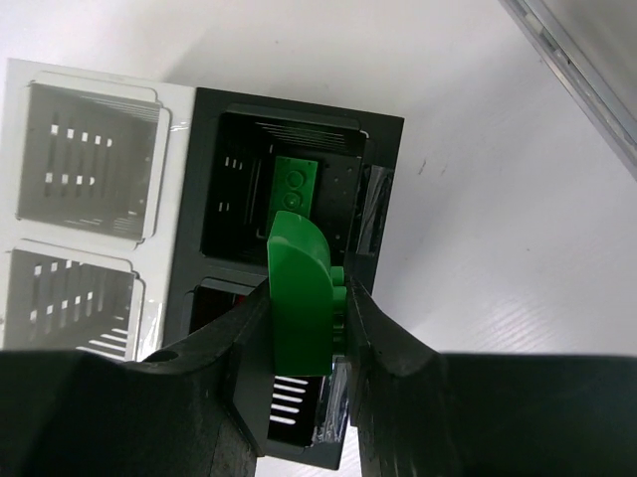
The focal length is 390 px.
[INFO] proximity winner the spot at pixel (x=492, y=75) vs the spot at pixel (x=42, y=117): the spot at pixel (x=42, y=117)
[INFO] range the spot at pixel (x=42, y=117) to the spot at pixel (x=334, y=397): 22.2 centimetres
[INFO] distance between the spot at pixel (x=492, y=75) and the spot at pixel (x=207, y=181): 23.9 centimetres
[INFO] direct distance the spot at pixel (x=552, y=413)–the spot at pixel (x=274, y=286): 9.3 centimetres
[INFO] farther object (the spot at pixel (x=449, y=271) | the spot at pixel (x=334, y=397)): the spot at pixel (x=449, y=271)
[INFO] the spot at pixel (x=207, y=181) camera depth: 20.1 centimetres
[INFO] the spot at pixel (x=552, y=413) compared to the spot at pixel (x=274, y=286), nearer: the spot at pixel (x=552, y=413)
